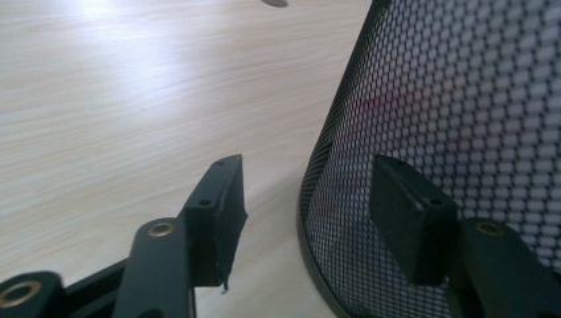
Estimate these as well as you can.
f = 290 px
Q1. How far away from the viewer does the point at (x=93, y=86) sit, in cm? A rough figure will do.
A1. 25 cm

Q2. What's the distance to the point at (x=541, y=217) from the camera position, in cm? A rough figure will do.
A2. 9 cm

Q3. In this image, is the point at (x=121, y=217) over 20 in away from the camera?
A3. nope

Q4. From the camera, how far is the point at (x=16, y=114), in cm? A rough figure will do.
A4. 21 cm

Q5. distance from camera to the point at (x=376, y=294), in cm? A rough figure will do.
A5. 15 cm

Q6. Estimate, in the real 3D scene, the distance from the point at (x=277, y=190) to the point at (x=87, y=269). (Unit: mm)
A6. 131 mm

